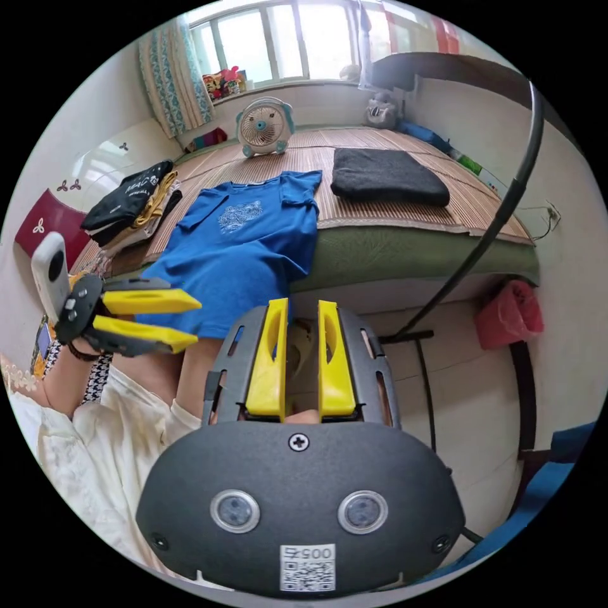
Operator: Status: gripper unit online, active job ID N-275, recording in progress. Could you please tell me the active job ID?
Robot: The active job ID is N-275.
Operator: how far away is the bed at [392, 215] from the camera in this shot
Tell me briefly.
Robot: Close to 14 in.
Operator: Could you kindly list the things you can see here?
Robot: I can see a blue shirt, a stack of folded clothes, a folded dark cloth, a small fan, a bed, a curtain, a window, a pink bin and two grippers with yellow fingers.
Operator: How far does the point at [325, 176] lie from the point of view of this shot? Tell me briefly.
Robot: 19 in, roughly.
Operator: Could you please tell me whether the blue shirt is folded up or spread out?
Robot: Spread out flat.
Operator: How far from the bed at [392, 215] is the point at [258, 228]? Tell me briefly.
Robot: Just about 13 in.
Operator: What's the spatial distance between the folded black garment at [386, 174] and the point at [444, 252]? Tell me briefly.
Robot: Straight line: 11 in.
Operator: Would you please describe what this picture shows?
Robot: A fisheye view shows a person using grippers with yellow fingers in front of a bed that has clothes and a small fan on it, in a bright room with a window.
